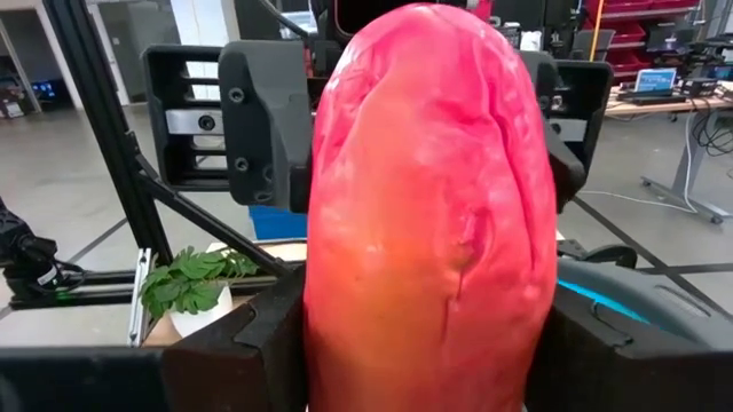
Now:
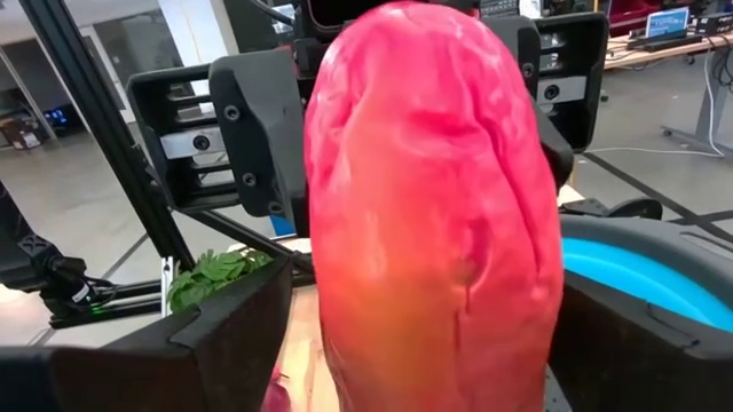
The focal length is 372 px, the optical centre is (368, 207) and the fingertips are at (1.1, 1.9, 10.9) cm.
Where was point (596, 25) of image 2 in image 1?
[601, 74]
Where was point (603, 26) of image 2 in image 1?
[607, 76]
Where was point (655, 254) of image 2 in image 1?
[629, 302]
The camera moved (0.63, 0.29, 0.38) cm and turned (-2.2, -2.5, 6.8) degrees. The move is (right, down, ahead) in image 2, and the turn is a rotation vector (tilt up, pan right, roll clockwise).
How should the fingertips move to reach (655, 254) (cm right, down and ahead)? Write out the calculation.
In image 1: (629, 302)
Lens distortion: small
With the camera's turn undone = (629, 302) rotated by (2.2, 2.5, -6.8) degrees = (661, 257)
Disparity in x = 661 − 655 = 6 px, too small to triangulate
Depth ≈ 24.4 cm
Right of the camera ≈ 19.1 cm
Down from the camera ≈ 3.1 cm
Offset = (right, down, depth) − fingertips = (19.1, 3.1, 24.4) − (1.1, 1.9, 10.9) = (18.0, 1.2, 13.5) cm
Is that point where the fingertips would close? no
